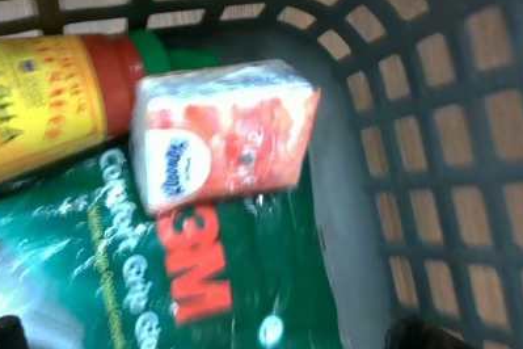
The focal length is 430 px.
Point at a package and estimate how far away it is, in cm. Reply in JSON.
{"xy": [222, 121], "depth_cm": 16.2}
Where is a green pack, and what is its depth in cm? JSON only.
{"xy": [193, 290], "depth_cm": 20.2}
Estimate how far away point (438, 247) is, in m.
0.198
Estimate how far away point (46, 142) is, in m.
0.160
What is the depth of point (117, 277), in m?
0.191
